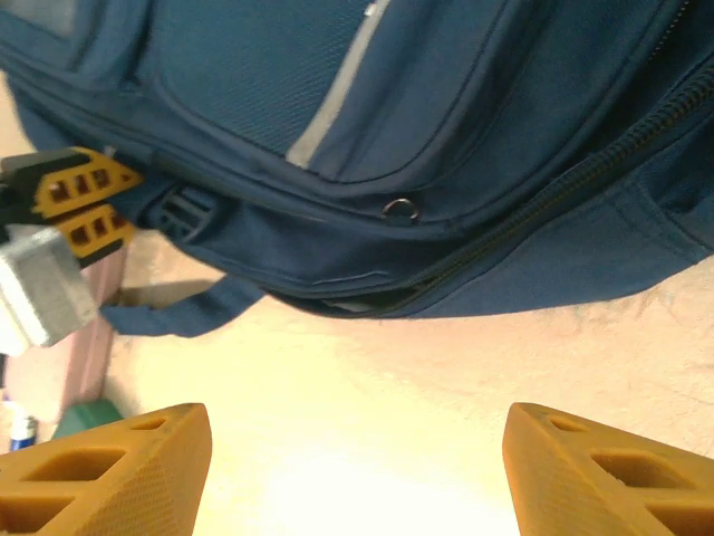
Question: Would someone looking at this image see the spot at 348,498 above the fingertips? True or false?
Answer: false

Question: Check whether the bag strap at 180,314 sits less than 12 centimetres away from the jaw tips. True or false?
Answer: false

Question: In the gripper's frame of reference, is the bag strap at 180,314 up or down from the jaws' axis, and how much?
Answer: down 7.0 centimetres

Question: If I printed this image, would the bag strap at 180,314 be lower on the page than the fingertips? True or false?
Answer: false

